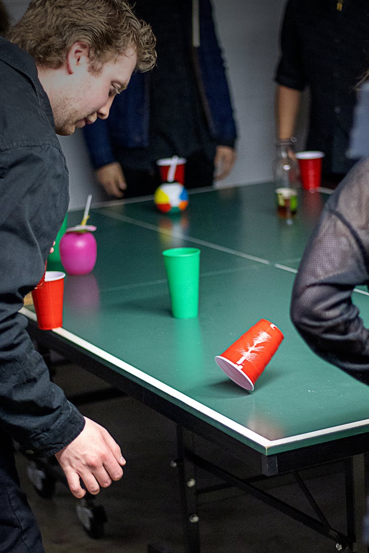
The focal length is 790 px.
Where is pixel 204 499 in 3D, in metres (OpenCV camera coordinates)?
(0.07, 0.74, 2.62)

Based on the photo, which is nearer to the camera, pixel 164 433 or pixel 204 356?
pixel 204 356

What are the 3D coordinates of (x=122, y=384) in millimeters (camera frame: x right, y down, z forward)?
(-128, 222, 1628)

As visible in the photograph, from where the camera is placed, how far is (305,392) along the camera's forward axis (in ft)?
4.69

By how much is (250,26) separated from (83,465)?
449cm

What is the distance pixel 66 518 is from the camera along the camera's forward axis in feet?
8.38

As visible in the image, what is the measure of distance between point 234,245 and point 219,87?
1923mm

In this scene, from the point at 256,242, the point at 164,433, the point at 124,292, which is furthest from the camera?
the point at 164,433

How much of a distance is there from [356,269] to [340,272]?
2 cm

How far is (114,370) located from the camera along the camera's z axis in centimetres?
164

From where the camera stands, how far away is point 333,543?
2.26 metres

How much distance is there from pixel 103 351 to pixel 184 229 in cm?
116

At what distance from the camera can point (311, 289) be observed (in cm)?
101

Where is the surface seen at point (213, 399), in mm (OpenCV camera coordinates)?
(53, 222, 1427)

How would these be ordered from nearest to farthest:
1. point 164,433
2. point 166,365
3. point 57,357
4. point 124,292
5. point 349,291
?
point 349,291, point 166,365, point 124,292, point 164,433, point 57,357

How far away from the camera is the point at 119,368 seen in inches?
64.0

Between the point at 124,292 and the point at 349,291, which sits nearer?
the point at 349,291

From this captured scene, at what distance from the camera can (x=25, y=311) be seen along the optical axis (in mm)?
2070

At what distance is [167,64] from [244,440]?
3.21 meters

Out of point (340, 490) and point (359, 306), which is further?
point (340, 490)

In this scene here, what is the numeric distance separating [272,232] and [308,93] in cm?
305

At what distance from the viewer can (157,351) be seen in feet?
5.55

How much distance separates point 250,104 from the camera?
211 inches
